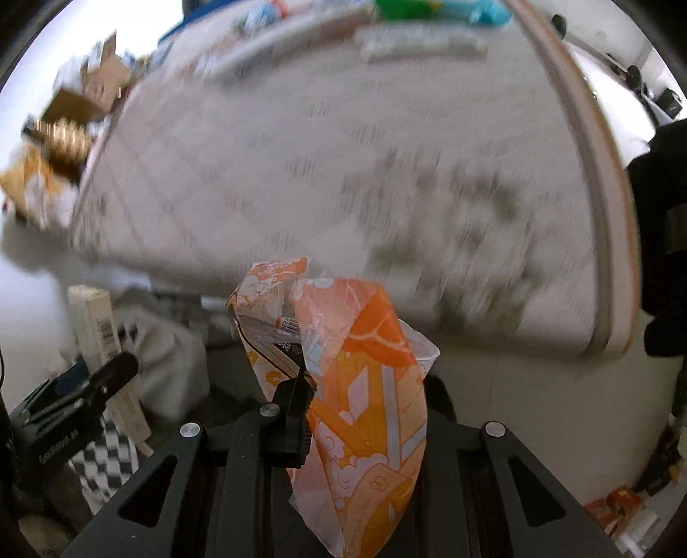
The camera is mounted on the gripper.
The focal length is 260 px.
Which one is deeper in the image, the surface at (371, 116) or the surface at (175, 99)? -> The surface at (175, 99)
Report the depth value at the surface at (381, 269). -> 18.1 cm
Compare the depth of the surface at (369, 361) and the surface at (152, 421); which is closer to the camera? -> The surface at (369, 361)
